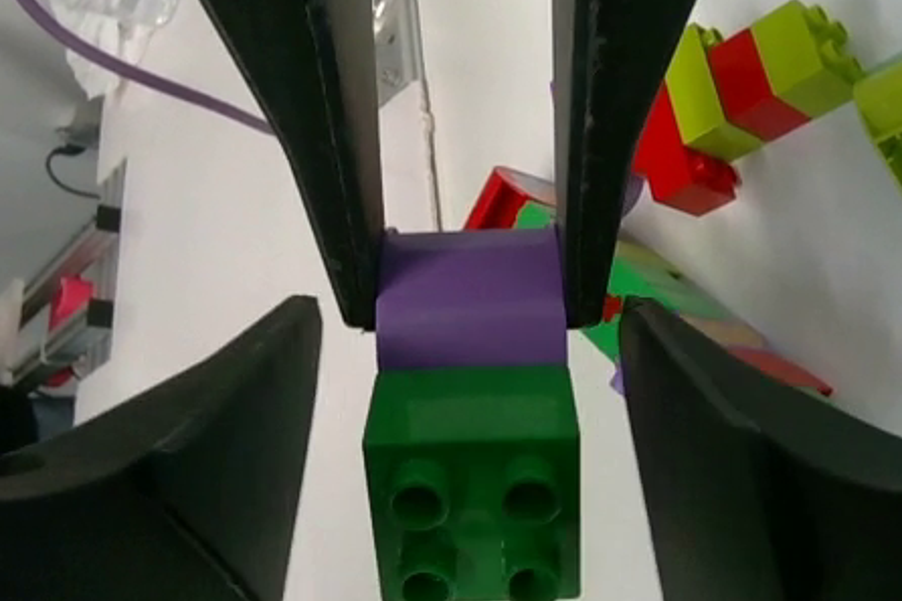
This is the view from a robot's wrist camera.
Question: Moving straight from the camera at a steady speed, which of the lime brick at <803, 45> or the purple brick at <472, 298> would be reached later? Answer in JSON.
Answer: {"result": "the lime brick"}

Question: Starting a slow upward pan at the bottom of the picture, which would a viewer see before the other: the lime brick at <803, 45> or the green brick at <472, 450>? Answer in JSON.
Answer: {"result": "the green brick"}

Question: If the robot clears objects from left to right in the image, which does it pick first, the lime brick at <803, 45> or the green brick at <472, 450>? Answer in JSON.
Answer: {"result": "the green brick"}

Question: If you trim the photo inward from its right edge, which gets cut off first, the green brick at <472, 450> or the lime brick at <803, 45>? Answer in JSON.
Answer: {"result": "the lime brick"}

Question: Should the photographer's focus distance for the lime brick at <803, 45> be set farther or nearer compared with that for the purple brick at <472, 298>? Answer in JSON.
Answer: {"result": "farther"}

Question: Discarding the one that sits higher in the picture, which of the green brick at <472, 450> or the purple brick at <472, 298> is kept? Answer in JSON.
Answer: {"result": "the green brick"}

